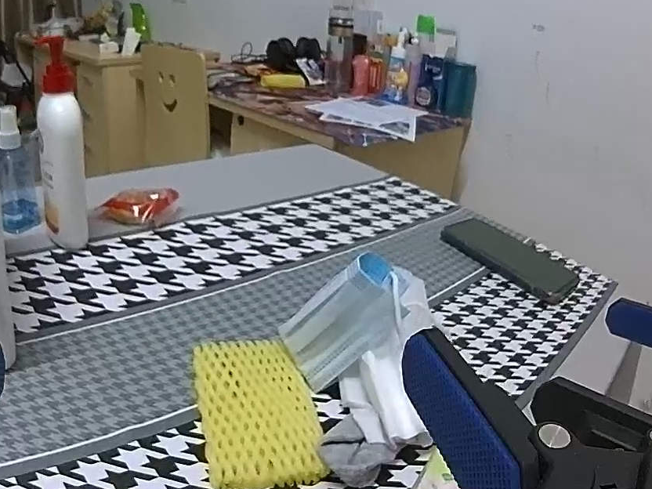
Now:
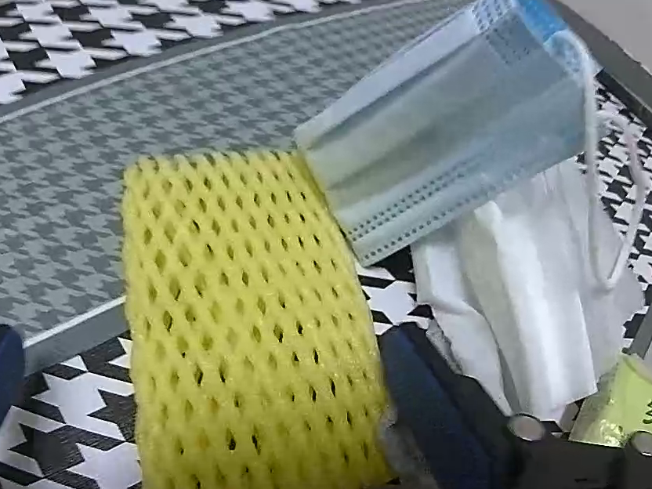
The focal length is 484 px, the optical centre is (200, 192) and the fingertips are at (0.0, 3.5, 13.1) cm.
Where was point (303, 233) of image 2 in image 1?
[283, 375]
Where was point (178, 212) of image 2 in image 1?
[222, 367]
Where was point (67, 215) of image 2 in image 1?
[163, 370]
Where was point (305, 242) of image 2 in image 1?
[283, 379]
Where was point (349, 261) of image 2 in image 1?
[306, 388]
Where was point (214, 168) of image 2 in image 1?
[239, 348]
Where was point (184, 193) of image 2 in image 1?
[224, 358]
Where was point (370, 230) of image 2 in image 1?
[316, 373]
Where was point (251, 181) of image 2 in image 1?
[257, 353]
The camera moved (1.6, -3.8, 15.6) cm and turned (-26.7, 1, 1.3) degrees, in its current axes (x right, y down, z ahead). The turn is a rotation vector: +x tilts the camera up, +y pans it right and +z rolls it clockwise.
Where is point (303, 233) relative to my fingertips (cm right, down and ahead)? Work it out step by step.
Same point in image 1: (283, 375)
Lens distortion: too large to triangulate
Depth ≈ 13.8 cm
Right of the camera = (x - centre x) × depth / focal length = (303 - 200) × 13.8 / 484 = 2.9 cm
Down from the camera = (y - centre y) × depth / focal length = (233 - 192) × 13.8 / 484 = 1.2 cm
Offset = (right, down, depth) - fingertips = (2.9, 1.2, 13.8) - (0.0, 3.5, 13.1) = (2.9, -2.3, 0.7) cm
Would closing now pinch that exact spot? no
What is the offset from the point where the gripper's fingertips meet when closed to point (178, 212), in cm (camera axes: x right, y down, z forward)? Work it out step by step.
Same point in image 1: (222, 367)
Lens distortion: too large to triangulate
Depth ≈ 14.2 cm
Right of the camera = (x - centre x) × depth / focal length = (178 - 200) × 14.2 / 484 = -0.6 cm
Down from the camera = (y - centre y) × depth / focal length = (212 - 192) × 14.2 / 484 = 0.6 cm
Offset = (right, down, depth) - fingertips = (-0.6, 0.6, 14.2) - (0.0, 3.5, 13.1) = (-0.6, -2.9, 1.1) cm
Would closing now pinch that exact spot? no
